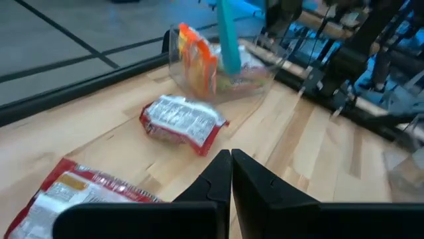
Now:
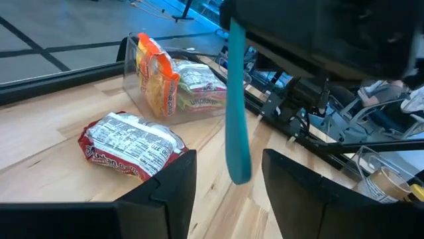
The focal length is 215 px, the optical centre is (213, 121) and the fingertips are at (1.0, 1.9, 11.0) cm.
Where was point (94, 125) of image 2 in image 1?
[150, 105]
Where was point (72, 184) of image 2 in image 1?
[138, 153]
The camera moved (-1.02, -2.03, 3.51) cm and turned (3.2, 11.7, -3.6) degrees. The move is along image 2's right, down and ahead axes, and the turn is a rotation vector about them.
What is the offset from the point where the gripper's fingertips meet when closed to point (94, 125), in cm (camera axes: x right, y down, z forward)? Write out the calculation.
In image 1: (150, 105)
Lens distortion: small
Without the rotation = (150, 105) rotated by (-3.2, -11.7, 3.6) degrees = (100, 111)
Shift in y = 111 - 125 = -14 px
Pixels from centre = 111 - 121 = -10 px
Depth = (focal length * move down - pixels from centre * move ahead) / shift = (215 * (-2.03) - (-10) * 3.51) / (-14) = (-436.45 - (-35.1)) / (-14) = -401.35 / (-14) = 28.7 cm
Right of the camera = (x - centre x) * depth / focal length = (94 - 213) * 28.7 / 215 = -15.9 cm
Down from the camera = (y - centre y) * depth / focal length = (125 - 121) * 28.7 / 215 = 0.5 cm
Offset = (right, down, depth) - fingertips = (-15.9, 0.5, 28.7) - (1.0, 1.9, 11.0) = (-16.9, -1.4, 17.7) cm
Between the fingers? no
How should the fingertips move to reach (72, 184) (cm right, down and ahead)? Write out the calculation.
In image 1: (138, 153)
Lens distortion: small, but the parallax is too slight for a reliable depth
Depth by eye ~ 25.5 cm
Right of the camera ~ -16.9 cm
Down from the camera ~ 7.6 cm
Offset = (right, down, depth) - fingertips = (-16.9, 7.6, 25.5) - (1.0, 1.9, 11.0) = (-17.9, 5.7, 14.5) cm
Between the fingers? no
